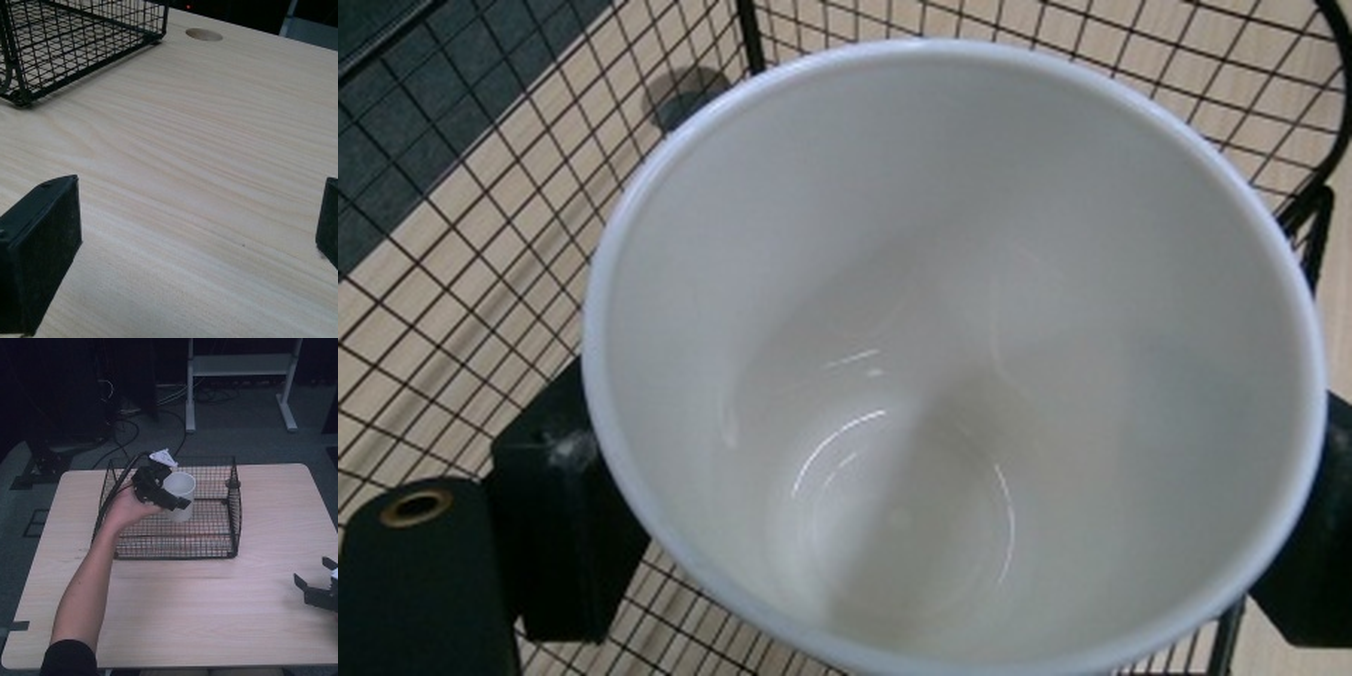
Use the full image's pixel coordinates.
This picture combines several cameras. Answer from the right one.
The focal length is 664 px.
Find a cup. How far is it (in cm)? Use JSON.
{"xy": [948, 358], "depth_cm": 11.3}
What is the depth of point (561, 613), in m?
0.068
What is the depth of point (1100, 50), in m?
0.367
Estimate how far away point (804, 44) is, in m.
0.376
